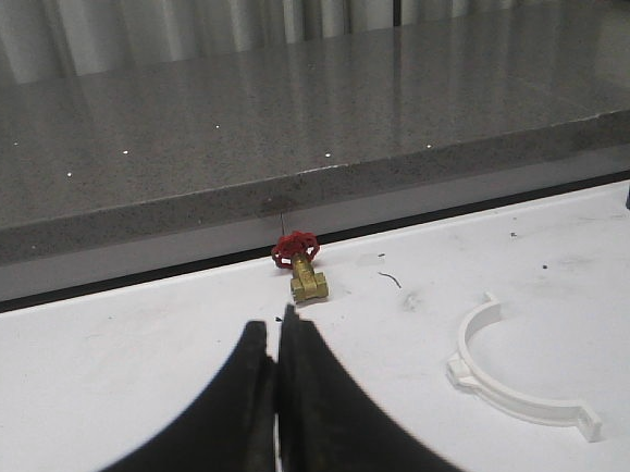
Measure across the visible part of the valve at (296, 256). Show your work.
Actual span ≈ 7.3 cm
Endpoints: (291, 232), (305, 300)
Span in pixels = √((305 − 291)² + (300 − 232)²) = 69 px
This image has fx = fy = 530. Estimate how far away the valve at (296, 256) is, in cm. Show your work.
Distance from the camera = focal length × actual span ÷ span in pixels = 530 × 7.3 ÷ 69 = 56.1 cm
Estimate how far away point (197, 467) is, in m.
0.067
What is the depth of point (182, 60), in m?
1.094
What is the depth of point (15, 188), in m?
0.613
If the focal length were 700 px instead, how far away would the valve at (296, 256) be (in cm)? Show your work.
Distance from the camera = focal length × actual span ÷ span in pixels = 700 × 7.3 ÷ 69 = 74.1 cm
